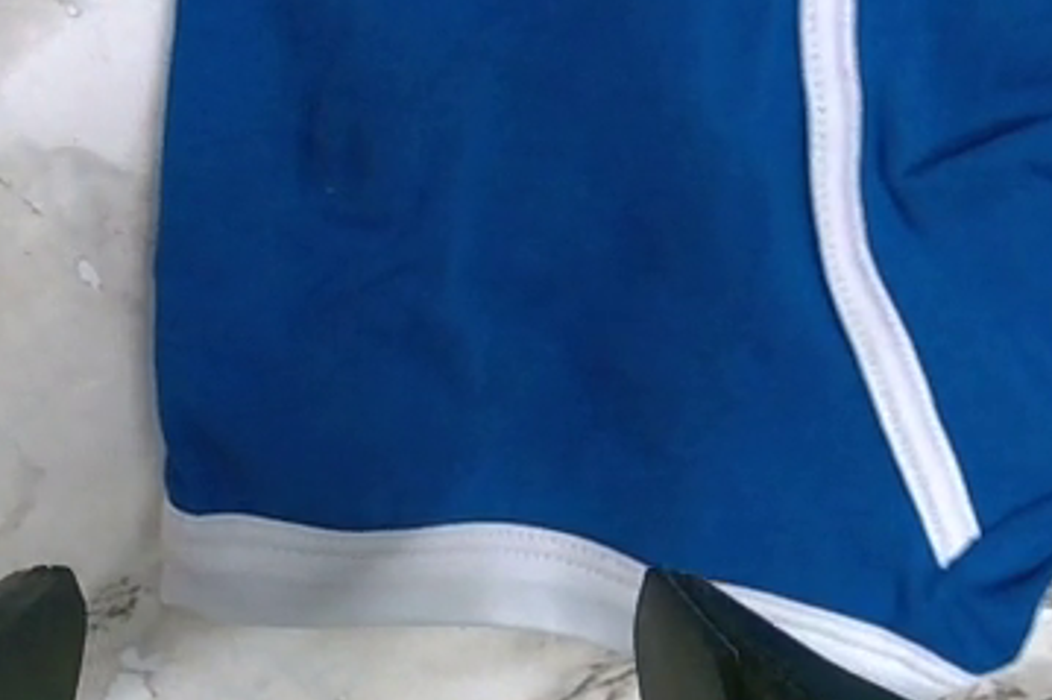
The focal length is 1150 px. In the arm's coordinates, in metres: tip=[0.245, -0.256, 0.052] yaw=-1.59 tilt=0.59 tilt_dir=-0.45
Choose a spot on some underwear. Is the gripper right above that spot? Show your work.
Underwear: pixel (766, 168)
Spot straight below the gripper: (306, 502)
Error right in the image ~ 0.073 m
Error up in the image ~ 0.049 m
Image right, in the arm's axes = (cos(yaw), sin(yaw)) = (cos(-1.59), sin(-1.59)) = (-0.019, -1.000)
Image up, in the arm's axes = (-sin(yaw), cos(yaw)) = (1.000, -0.019)
Move = error right * image right + error up * image up = 0.073 * (-0.019, -1.000) + 0.049 * (1.000, -0.019) = (0.048, -0.074) m
Goal = tip + move = (0.245, -0.256) + (0.048, -0.074) = (0.293, -0.330) m
Distance to move = sqrt(0.048**2 + (-0.074)**2) = 0.088 m
Lined up (within 0.02 m)? 0.088 >= 0.02, so no
